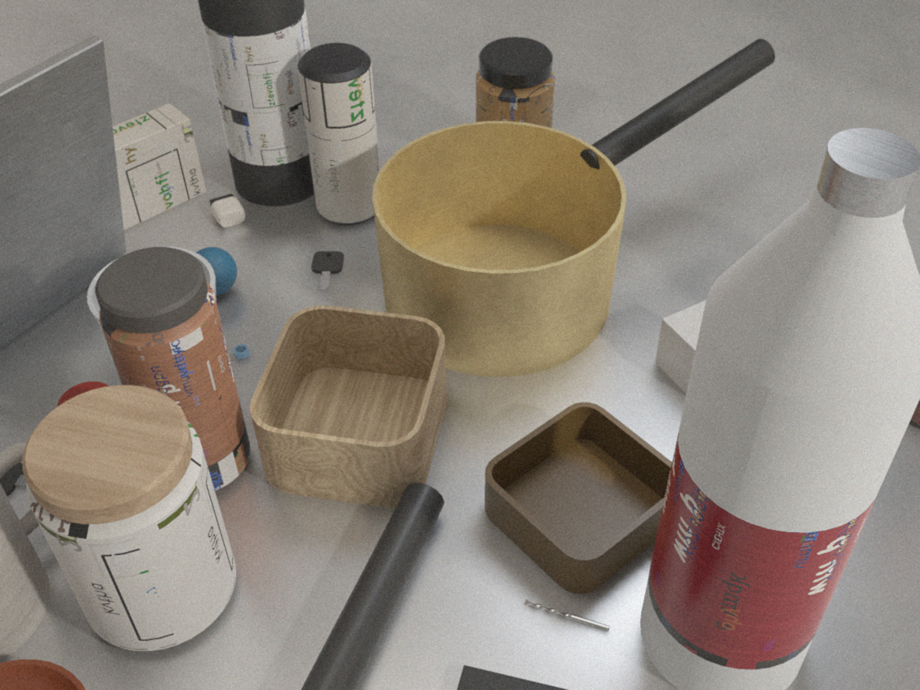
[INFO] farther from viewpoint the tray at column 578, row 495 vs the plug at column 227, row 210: plug
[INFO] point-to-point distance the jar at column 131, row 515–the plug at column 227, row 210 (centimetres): 38.5
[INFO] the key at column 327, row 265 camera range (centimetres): 78.6
